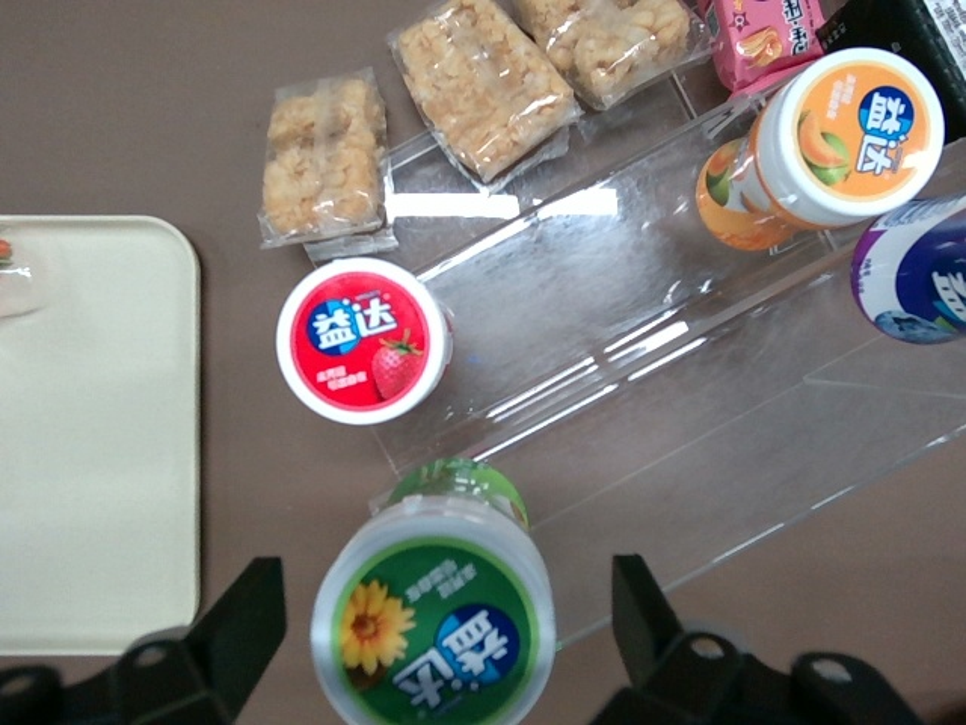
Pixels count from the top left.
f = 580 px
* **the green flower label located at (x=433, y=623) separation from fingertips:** 3 centimeters
